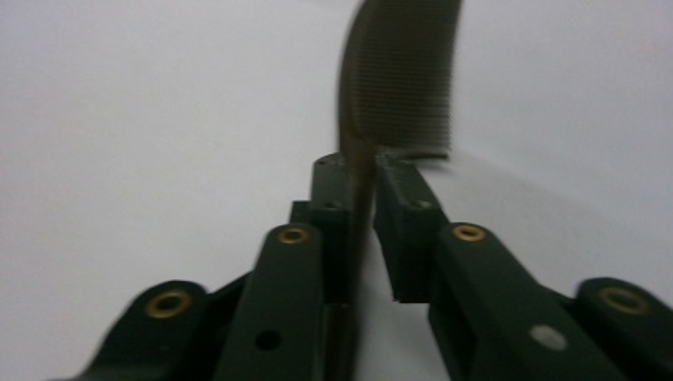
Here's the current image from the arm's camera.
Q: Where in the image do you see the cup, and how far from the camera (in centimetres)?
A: I'd need a view that shows the cup, and this one doesn't.
Q: How far is pixel (226, 216) from where the picture was taken?
A: That's 15.7 cm.
Q: Locate a comb and estimate the distance from the camera (centimetres).
A: (400, 72), 15.9 cm
